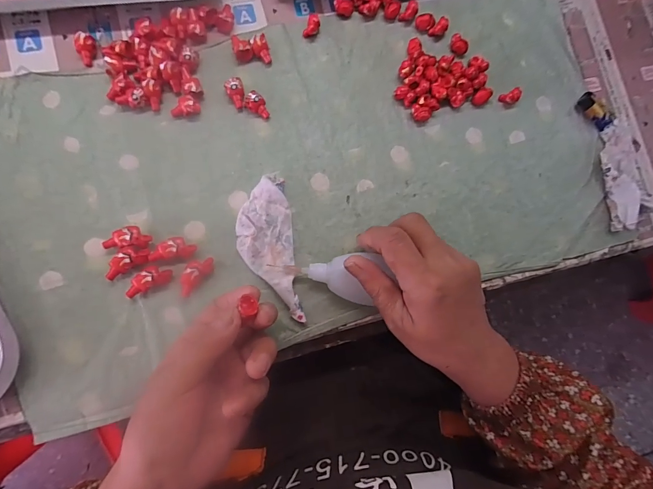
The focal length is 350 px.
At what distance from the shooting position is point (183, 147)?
1.041 feet

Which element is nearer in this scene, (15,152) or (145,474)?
(145,474)

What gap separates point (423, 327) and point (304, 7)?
323 millimetres

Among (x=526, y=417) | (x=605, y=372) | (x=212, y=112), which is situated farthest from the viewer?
(x=605, y=372)

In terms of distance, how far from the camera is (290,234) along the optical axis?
1.035ft

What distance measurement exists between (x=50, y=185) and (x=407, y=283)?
308 millimetres

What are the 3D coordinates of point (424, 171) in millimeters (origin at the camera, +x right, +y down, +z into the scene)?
(97, -72, 348)

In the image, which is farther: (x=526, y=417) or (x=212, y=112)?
(x=212, y=112)

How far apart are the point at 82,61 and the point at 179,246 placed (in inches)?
7.47

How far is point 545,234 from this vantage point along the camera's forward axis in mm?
352

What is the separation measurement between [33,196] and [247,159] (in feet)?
0.59

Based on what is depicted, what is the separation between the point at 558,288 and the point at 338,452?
1.13m

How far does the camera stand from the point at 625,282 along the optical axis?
113.6 cm

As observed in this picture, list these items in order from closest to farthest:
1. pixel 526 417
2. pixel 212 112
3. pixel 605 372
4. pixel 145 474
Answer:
pixel 145 474
pixel 526 417
pixel 212 112
pixel 605 372

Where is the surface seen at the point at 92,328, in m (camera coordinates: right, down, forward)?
(-0.194, 0.070, 0.286)

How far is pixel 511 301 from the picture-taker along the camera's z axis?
1.12 metres

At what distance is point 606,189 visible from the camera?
357 mm

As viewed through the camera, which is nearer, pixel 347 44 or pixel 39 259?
pixel 39 259

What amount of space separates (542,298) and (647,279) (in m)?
0.29

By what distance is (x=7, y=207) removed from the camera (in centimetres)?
28.8

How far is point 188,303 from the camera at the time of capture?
11.89 inches

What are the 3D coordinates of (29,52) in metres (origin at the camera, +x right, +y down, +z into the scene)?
(-0.261, -0.168, 0.304)

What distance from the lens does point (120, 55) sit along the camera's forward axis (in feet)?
1.00
